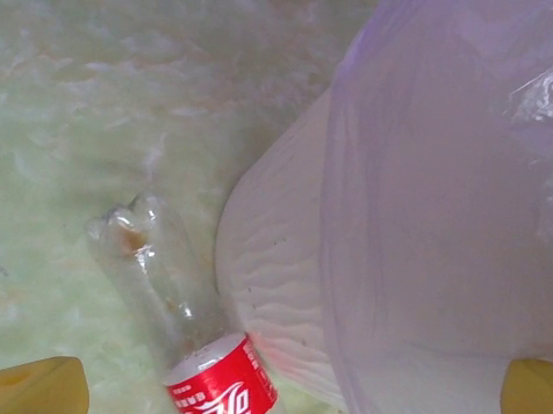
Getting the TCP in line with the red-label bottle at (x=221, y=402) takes 4.4 centimeters left and 16.4 centimeters down.
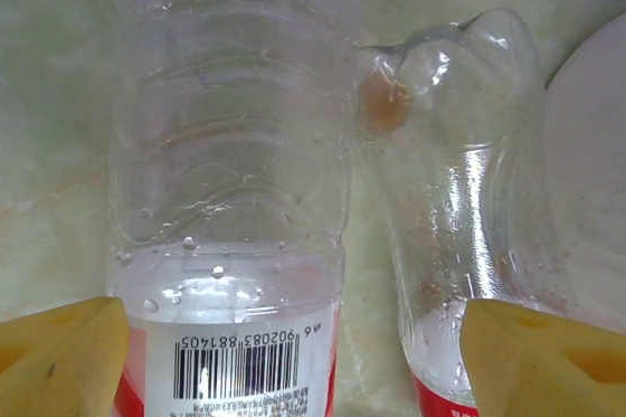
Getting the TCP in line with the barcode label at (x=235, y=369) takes 1.3 centimeters left and 1.6 centimeters down.
